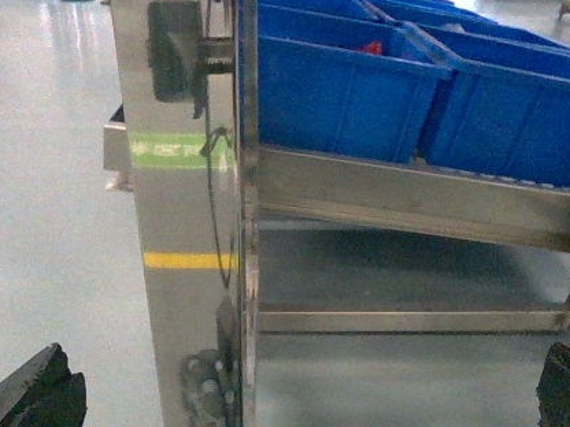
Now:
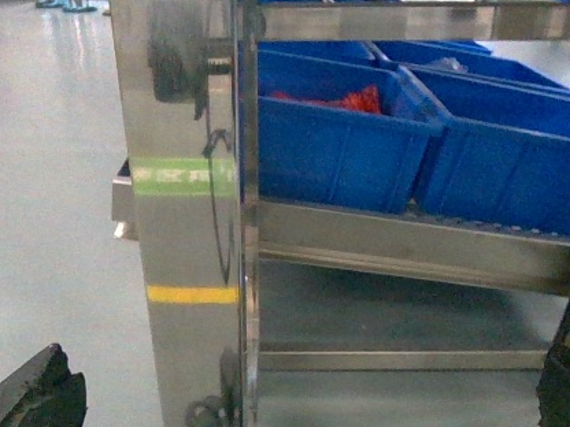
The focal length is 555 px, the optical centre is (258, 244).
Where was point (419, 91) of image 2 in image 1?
[426, 40]
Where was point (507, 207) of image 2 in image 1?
[519, 159]
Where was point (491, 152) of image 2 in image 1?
[502, 98]
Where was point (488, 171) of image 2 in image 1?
[499, 120]
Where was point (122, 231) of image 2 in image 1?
[115, 183]
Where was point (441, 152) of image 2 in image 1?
[450, 98]
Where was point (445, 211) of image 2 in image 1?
[454, 163]
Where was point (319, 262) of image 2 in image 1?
[322, 216]
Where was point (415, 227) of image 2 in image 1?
[423, 178]
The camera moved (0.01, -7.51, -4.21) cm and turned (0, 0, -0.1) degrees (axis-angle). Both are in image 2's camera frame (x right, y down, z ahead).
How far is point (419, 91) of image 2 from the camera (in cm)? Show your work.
Match in image 1: (426, 40)
Lens distortion: small
Corrected for the turn = (426, 40) rotated by (0, 0, 0.1) degrees = (426, 40)
Shift in y = 40 - 91 = -51 px
Pixels from centre = 40 - 244 = -204 px
Depth = (focal length * move down - pixels from centre * move ahead) / shift = (555 * (-7.51) - (-204) * (-4.21)) / (-51) = (-4168.05 - 858.84) / (-51) = -5026.89 / (-51) = 98.6 cm
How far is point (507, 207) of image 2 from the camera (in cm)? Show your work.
Match in image 1: (519, 159)
Lens distortion: small
Corrected for the turn = (519, 159) rotated by (0, 0, 0.1) degrees = (519, 159)
Shift in y = 159 - 207 = -48 px
Pixels from centre = 159 - 244 = -85 px
Depth = (focal length * move down - pixels from centre * move ahead) / shift = (555 * (-7.51) - (-85) * (-4.21)) / (-48) = (-4168.05 - 357.85) / (-48) = -4525.9 / (-48) = 94.3 cm
